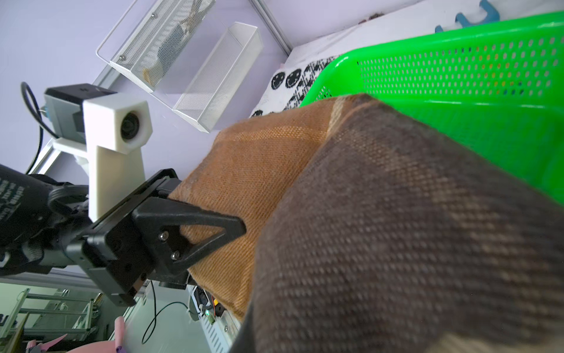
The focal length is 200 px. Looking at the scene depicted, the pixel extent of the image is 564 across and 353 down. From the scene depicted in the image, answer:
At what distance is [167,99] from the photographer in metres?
0.605

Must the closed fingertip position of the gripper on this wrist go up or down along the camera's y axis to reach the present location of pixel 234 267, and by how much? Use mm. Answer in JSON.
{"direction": "down", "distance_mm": 24}

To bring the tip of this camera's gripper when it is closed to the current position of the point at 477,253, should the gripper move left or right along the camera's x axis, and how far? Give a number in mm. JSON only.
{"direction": "right", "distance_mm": 46}

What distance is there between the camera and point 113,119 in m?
0.129

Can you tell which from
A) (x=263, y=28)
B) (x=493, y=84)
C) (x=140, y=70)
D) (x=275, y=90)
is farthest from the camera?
(x=263, y=28)

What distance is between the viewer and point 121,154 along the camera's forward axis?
0.157 metres

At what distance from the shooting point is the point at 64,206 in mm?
179

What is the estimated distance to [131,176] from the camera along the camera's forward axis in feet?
0.571

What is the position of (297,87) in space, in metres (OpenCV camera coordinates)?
(0.052, -0.224, 0.555)

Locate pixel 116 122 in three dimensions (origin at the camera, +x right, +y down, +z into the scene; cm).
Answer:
(-10.7, -3.1, 13.0)

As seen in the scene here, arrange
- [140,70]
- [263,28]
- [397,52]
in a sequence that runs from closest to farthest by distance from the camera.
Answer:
[397,52]
[140,70]
[263,28]

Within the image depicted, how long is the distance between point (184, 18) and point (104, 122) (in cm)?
49.8

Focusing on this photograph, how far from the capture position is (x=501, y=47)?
0.234m

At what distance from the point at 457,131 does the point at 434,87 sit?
0.075 metres

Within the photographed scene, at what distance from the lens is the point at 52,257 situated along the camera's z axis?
190mm

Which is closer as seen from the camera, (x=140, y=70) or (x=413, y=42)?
(x=413, y=42)

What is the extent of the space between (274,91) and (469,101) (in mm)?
475

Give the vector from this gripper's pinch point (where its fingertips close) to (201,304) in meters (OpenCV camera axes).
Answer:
(-0.184, 0.239, 0.373)

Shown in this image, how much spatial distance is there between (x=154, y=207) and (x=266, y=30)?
0.796 m

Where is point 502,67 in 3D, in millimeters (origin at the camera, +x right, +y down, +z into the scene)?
(279, -123, 245)

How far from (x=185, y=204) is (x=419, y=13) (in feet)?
1.990

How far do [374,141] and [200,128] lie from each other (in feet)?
1.913

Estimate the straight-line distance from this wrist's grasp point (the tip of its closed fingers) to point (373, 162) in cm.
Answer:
6.9

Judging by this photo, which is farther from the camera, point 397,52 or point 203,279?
point 397,52

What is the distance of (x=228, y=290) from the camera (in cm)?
17.7

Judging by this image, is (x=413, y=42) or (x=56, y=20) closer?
(x=413, y=42)

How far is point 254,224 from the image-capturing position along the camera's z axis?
0.154m
